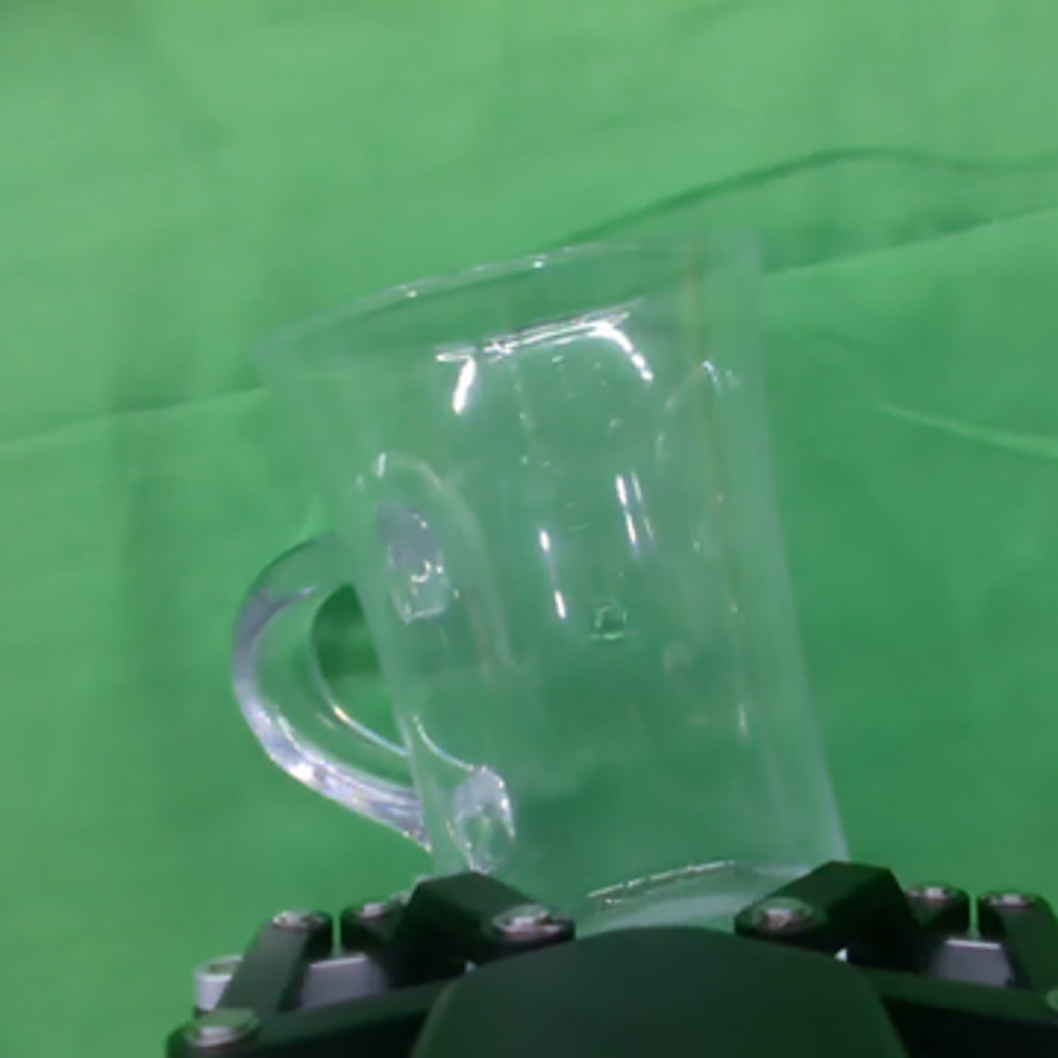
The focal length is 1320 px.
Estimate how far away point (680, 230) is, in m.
0.271
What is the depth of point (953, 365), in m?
0.269
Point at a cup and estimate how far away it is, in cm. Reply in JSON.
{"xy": [524, 398], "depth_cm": 24.0}
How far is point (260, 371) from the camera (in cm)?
27.6
